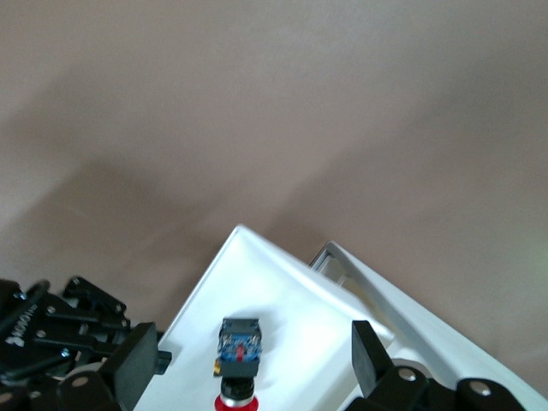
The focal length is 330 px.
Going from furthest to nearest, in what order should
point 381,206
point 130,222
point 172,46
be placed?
point 381,206 → point 130,222 → point 172,46

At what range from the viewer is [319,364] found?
1.016ft

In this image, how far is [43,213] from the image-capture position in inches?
15.92

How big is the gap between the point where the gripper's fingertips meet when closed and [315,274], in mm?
106

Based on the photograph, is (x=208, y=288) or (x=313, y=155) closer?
(x=208, y=288)

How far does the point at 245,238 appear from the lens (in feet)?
0.909

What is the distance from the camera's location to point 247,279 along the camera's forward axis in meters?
0.287

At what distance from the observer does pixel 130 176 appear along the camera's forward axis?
40.6 centimetres

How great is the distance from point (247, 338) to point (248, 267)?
5.7cm

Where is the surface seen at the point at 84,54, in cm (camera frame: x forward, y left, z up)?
(37.5, 21.9, 17.5)

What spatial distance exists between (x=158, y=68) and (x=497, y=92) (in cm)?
43.1

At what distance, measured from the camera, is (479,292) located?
0.487 metres

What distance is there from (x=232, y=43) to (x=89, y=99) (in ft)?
0.591

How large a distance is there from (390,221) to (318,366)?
0.222 meters

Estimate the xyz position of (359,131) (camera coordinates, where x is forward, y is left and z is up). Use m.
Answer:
(0.422, -0.106, 0.096)

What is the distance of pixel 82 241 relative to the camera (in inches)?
16.33

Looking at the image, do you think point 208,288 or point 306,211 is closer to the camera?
point 208,288

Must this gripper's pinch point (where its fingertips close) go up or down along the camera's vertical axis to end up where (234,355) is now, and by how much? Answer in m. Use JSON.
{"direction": "down", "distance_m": 0.061}

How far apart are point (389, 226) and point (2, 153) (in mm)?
489

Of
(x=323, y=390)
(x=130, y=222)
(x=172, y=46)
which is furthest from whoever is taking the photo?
(x=130, y=222)

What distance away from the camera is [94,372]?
109mm

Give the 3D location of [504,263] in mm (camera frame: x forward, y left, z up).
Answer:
(482, -336, -83)

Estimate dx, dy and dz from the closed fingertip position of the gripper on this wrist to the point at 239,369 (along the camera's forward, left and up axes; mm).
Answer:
(105, 19, -73)

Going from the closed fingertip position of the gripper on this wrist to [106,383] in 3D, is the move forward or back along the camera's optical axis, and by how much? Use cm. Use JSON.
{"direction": "back", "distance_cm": 5.5}

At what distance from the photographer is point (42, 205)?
1.320 feet

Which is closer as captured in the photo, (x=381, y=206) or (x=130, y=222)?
(x=130, y=222)

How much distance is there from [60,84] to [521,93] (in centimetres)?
57.7
